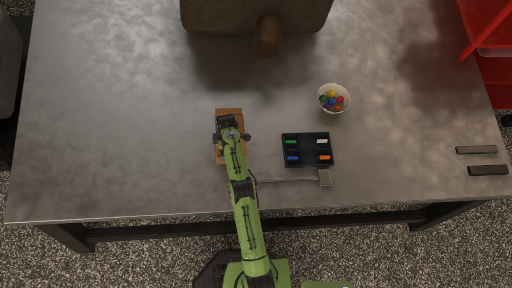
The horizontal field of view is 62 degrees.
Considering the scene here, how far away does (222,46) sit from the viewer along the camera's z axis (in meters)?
2.121

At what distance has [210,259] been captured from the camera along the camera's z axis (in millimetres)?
2507

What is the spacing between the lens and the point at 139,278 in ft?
7.942

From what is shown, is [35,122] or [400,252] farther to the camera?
[400,252]

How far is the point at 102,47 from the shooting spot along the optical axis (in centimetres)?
203.8

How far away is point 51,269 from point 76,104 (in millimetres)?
1050

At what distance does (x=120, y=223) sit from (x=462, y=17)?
7.185ft

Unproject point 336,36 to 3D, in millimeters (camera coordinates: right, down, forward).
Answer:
(417, -557, 2230)

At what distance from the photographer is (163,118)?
1.930 metres

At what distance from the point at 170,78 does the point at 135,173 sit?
1.600 feet

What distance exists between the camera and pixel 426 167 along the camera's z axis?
78.29 inches

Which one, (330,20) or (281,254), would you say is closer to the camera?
(330,20)

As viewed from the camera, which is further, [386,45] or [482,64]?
[482,64]

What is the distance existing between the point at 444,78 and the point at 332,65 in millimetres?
588

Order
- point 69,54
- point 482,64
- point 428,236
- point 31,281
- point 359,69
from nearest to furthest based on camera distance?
1. point 69,54
2. point 359,69
3. point 31,281
4. point 482,64
5. point 428,236

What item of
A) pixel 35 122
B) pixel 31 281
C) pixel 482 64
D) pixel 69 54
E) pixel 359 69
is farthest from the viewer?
pixel 482 64

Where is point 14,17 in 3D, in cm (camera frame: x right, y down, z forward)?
(-131.8, -69.1, 234.8)

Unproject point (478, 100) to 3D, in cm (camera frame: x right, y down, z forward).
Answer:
(112.5, -22.0, 217.5)

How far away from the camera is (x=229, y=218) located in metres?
2.616

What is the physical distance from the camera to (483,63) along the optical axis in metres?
2.542

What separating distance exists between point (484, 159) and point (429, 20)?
32.29 inches

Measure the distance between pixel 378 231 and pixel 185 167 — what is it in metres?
1.435

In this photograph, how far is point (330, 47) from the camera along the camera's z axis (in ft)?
7.207
